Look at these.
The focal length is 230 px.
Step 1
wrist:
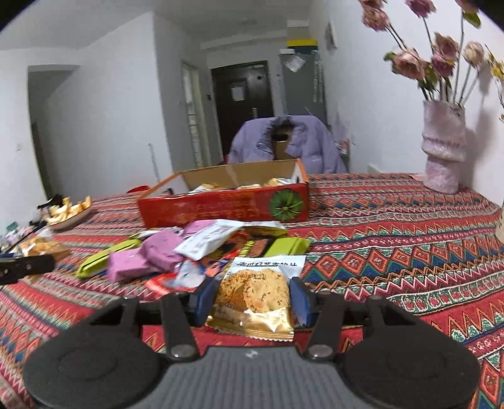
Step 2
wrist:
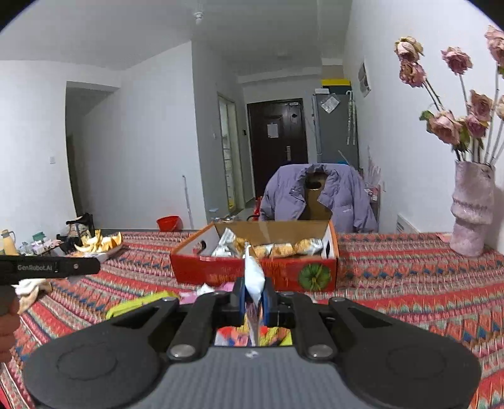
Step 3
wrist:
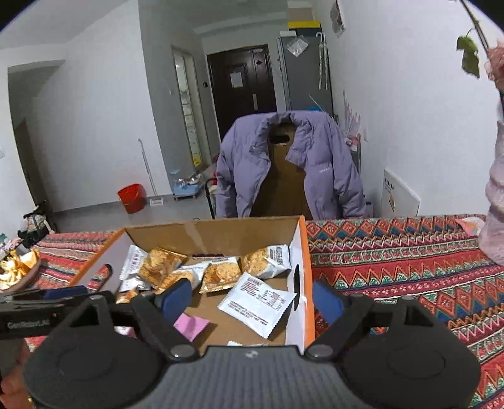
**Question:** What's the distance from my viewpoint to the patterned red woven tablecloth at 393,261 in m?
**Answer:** 0.315 meters

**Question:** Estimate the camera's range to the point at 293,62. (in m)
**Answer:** 2.138 meters

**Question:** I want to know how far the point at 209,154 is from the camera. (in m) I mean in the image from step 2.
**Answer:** 3.101 meters

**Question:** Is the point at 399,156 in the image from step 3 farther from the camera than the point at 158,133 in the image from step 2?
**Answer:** no

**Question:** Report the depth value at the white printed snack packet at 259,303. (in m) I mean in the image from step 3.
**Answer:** 0.268 meters

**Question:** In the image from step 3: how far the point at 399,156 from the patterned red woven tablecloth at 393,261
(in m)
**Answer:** 0.876 meters

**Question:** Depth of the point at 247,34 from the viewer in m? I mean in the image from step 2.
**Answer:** 2.324 meters

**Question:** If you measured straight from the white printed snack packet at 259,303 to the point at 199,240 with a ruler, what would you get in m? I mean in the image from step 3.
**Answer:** 0.165 meters

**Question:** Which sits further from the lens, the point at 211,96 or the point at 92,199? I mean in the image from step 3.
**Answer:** the point at 211,96

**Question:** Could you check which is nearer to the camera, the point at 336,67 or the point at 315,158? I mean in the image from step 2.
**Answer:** the point at 336,67

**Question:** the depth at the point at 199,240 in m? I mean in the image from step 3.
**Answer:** 0.383 meters

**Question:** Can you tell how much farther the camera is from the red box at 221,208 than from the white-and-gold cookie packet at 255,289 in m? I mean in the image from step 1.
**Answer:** 0.270 meters

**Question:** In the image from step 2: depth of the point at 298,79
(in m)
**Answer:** 3.954 meters

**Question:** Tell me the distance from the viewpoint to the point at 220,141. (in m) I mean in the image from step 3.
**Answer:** 4.469 meters

